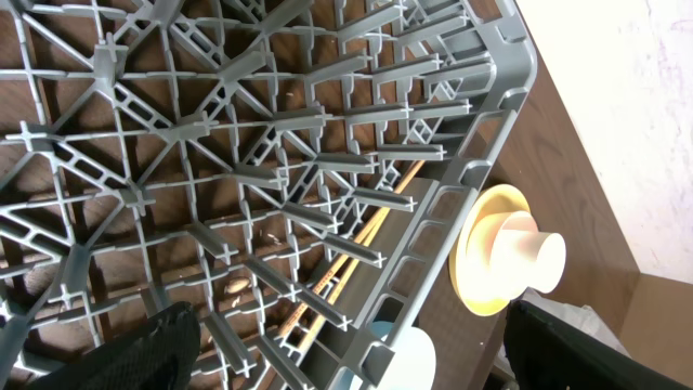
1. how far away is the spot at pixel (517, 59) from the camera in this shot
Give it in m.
0.362 m
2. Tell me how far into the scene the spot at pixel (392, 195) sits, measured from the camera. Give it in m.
0.296 m
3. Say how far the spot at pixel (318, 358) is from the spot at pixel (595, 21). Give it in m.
0.544 m
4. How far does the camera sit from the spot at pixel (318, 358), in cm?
32.7 cm
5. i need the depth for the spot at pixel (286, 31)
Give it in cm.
29.3 cm
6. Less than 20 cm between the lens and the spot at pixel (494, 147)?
nope
